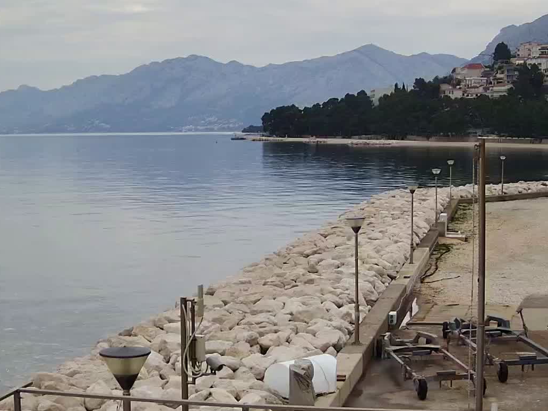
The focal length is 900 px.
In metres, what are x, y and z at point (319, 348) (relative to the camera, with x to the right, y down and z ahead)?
(0.59, 1.86, 11.78)

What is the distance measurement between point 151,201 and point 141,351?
46.3m

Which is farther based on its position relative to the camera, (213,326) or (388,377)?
(213,326)

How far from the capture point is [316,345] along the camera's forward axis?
1190 cm

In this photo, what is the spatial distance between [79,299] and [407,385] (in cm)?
1370

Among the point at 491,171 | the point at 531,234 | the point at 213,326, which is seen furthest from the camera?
the point at 491,171

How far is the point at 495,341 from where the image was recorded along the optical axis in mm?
12515

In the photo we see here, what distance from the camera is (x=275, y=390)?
9.72m

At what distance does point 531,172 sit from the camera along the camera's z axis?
74891 mm

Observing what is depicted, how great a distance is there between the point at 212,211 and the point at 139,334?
3071 cm

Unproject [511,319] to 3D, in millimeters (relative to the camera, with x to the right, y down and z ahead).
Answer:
(3698, 1789, 14359)

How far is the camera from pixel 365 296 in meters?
15.6

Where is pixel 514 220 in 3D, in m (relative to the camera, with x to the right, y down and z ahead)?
(8.09, 0.51, 30.91)

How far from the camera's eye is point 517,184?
155ft

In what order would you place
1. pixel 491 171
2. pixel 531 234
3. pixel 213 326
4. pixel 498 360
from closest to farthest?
1. pixel 498 360
2. pixel 213 326
3. pixel 531 234
4. pixel 491 171

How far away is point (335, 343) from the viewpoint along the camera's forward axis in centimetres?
1217

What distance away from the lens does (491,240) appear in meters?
25.3

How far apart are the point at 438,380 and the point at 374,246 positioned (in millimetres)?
12116

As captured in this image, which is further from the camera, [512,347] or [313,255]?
[313,255]

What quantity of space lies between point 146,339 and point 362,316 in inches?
137

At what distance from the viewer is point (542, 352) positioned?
11278 millimetres

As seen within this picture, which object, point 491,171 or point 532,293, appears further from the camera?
point 491,171

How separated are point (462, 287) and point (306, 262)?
590 cm
